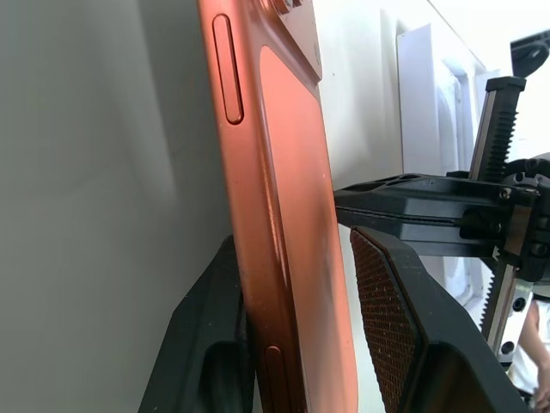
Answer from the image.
Can you tell me which is farther away, the surface at (131,60) or the surface at (491,333)?
[A] the surface at (131,60) [B] the surface at (491,333)
Answer:
[B]
Quick one: depth of the surface at (106,59)?
[A] 276 mm [B] 79 mm [C] 516 mm [D] 148 mm
Answer:
[B]
Work out how much farther the surface at (405,175) lies from the camera than the surface at (100,274) does.
[A] 63 mm [B] 35 mm
Answer:
[A]
Depth to the surface at (313,65), please.
[A] 108 mm [B] 71 mm
Answer:
[A]
What's the straight distance from the surface at (103,270) over to the surface at (491,333)?
[A] 150 mm [B] 104 mm
Answer:
[A]
Estimate the distance from the camera to the surface at (103,270).
[A] 46 mm [B] 76 mm
Answer:
[B]
So how far is the surface at (100,274) from the surface at (313,65)?
[A] 125 mm [B] 86 mm
Answer:
[B]
